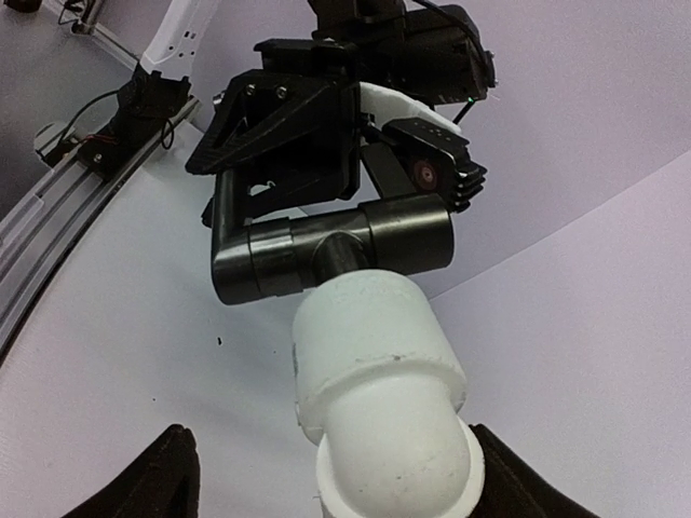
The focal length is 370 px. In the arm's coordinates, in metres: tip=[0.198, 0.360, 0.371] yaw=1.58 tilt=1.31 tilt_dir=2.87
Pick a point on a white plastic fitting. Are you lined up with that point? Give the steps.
White plastic fitting: pixel (380, 377)
Spot straight below the gripper: (89, 473)
Error right in the image ~ -0.023 m, after correcting for the viewing angle (in raw pixels, the point is right of the landing spot)
Error up in the image ~ 0.005 m
Image right, in the arm's axes = (cos(yaw), sin(yaw)) = (cos(1.58), sin(1.58)) = (-0.009, 1.000)
Image up, in the arm's axes = (-sin(yaw), cos(yaw)) = (-1.000, -0.009)
Move = error right * image right + error up * image up = -0.023 * (-0.009, 1.000) + 0.005 * (-1.000, -0.009) = (-0.005, -0.023) m
New position = tip + move = (0.198, 0.360) + (-0.005, -0.023) = (0.193, 0.337) m
Distance to move = sqrt((-0.005)**2 + (-0.023)**2) = 0.024 m
Lined up (within 0.02 m)? 0.024 >= 0.02, so no
